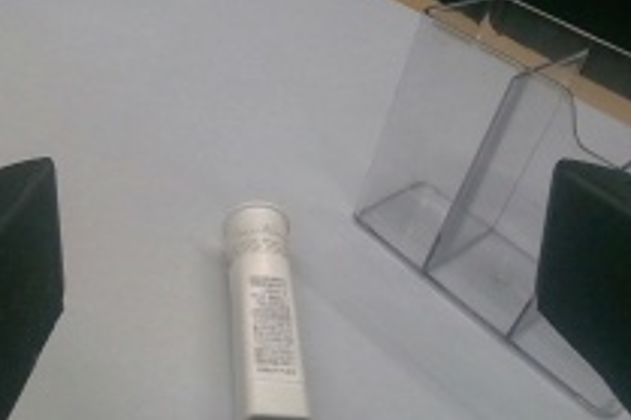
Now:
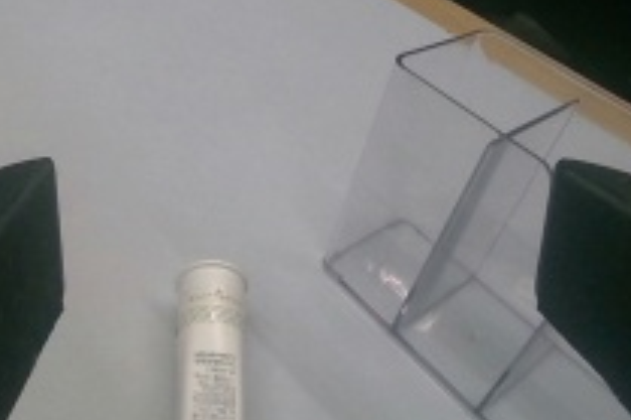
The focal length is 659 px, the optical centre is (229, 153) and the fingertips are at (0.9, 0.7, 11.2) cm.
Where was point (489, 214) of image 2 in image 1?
[503, 173]
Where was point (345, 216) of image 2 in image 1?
[370, 178]
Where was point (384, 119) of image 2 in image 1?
[405, 90]
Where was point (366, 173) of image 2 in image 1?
[388, 142]
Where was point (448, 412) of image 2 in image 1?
[479, 339]
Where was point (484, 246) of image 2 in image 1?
[499, 203]
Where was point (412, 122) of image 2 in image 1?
[429, 93]
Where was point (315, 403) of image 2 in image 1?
[357, 331]
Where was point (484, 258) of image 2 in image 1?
[500, 213]
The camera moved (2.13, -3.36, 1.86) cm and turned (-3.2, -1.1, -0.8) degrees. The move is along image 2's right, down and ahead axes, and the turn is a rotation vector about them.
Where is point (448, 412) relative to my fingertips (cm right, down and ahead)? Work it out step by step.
Match in image 1: (479, 339)
Lens distortion: small
With the camera's turn undone = (479, 339) rotated by (3.2, 1.1, 0.8) degrees = (488, 305)
Parallax in y = 305 - 412 = -107 px
Pixels from centre = 305 - 153 = 152 px
Depth = (focal length × move down - pixels from centre × move ahead) / parallax = (659 × (-3.36) - 152 × 1.86) / (-107) = (-2214.24 - 282.72) / (-107) = -2496.96 / (-107) = 23.3 cm
Right of the camera = (x - centre x) × depth / focal length = (448 - 229) × 23.3 / 659 = 7.7 cm
Down from the camera = (y - centre y) × depth / focal length = (412 - 153) × 23.3 / 659 = 9.2 cm
Offset = (right, down, depth) - fingertips = (7.7, 9.2, 23.3) - (0.9, 0.7, 11.2) = (6.8, 8.5, 12.1) cm
Would closing now pinch that exact spot? no
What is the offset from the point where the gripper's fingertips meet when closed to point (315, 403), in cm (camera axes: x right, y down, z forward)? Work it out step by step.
Match in image 1: (357, 331)
Lens distortion: small
With the camera's turn undone = (357, 331) rotated by (3.2, 1.1, 0.8) degrees = (366, 294)
Parallax in y = 294 - 403 = -109 px
Pixels from centre = 294 - 153 = 141 px
Depth = (focal length × move down - pixels from centre × move ahead) / parallax = (659 × (-3.36) - 141 × 1.86) / (-109) = (-2214.24 - 262.26) / (-109) = -2476.5 / (-109) = 22.7 cm
Right of the camera = (x - centre x) × depth / focal length = (315 - 229) × 22.7 / 659 = 3.0 cm
Down from the camera = (y - centre y) × depth / focal length = (403 - 153) × 22.7 / 659 = 8.6 cm
Offset = (right, down, depth) - fingertips = (3.0, 8.6, 22.7) - (0.9, 0.7, 11.2) = (2.1, 7.9, 11.5) cm
Would closing now pinch that exact spot? no
